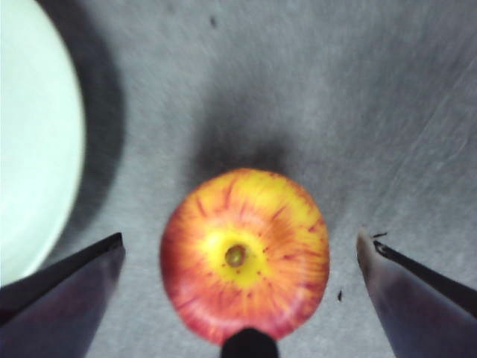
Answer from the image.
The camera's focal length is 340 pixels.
> Locate the apple relative to the gripper fingertips. Express the answer as x, y, z in mm on the camera axes x forward, y right, z down.
(-9, 0, 3)
